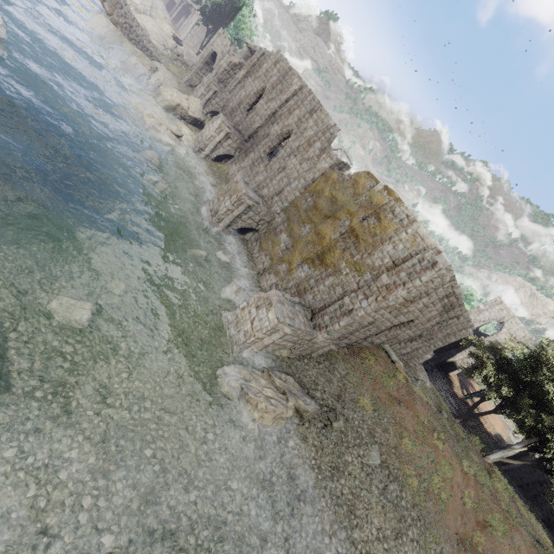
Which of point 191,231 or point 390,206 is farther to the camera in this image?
point 191,231

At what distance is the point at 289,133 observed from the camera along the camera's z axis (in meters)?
22.4

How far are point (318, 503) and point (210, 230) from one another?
1575 cm

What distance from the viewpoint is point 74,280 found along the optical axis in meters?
10.2

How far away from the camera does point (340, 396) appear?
1534cm

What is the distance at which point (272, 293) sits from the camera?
13.4 meters

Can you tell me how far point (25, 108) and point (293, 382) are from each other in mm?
19167

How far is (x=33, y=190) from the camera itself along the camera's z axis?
11.5 metres

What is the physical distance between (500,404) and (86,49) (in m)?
45.6

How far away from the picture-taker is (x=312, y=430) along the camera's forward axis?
13.0 meters

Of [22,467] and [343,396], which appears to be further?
[343,396]

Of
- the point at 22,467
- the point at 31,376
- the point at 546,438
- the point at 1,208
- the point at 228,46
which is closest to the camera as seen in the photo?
the point at 22,467

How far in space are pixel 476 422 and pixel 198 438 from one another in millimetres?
36124

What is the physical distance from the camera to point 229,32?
47438 mm

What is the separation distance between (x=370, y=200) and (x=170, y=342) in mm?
12375

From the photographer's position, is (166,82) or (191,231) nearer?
(191,231)

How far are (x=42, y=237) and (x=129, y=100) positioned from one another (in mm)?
17320

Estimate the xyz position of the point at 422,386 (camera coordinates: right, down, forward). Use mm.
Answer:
(12094, 9080, 22969)

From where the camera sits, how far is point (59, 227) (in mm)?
11297

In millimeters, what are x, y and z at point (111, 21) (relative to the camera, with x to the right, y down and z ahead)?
(-16317, -25178, 27266)

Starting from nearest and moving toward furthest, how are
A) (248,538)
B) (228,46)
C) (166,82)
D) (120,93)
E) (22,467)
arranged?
(22,467) → (248,538) → (120,93) → (166,82) → (228,46)

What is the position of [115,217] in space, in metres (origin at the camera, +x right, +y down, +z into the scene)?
(-8.10, -2.98, 13.90)

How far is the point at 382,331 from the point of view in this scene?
1706 cm
